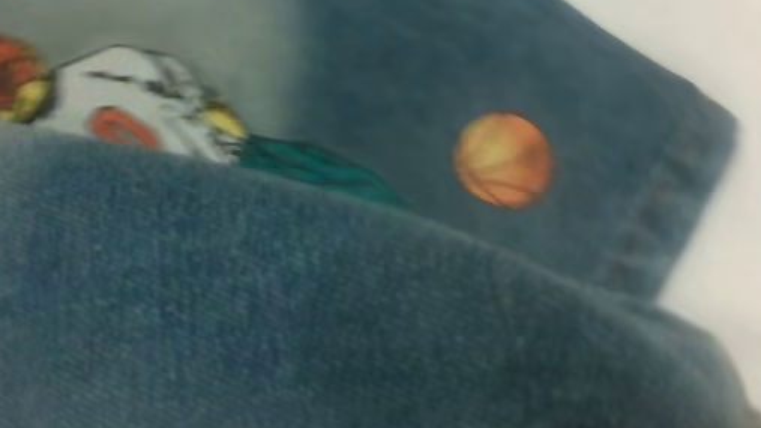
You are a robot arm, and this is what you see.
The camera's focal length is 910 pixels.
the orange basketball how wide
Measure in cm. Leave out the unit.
3.1
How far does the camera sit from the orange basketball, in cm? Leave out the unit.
28.8
